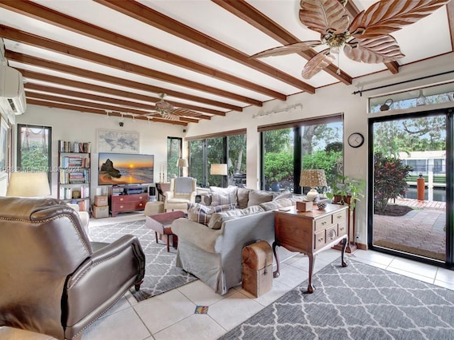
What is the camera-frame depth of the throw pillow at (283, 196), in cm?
360.4
